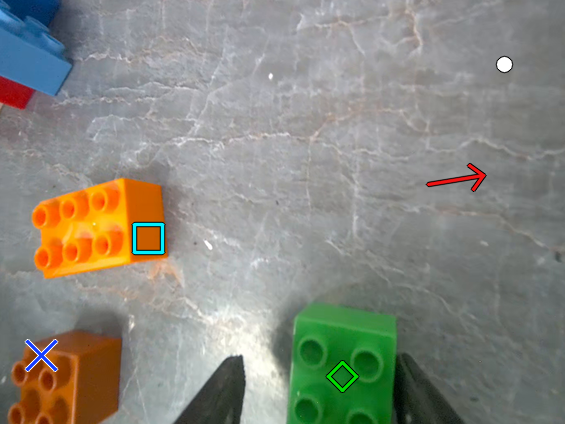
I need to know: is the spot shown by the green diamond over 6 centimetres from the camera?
Yes.
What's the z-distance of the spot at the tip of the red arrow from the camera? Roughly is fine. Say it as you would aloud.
Nine centimetres.
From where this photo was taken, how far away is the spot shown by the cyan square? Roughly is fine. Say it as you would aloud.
Thirteen centimetres.
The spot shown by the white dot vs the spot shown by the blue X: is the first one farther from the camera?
No.
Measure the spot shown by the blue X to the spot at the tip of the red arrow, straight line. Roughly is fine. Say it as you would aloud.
Nineteen centimetres.
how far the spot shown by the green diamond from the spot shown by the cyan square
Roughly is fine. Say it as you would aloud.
Nine centimetres.
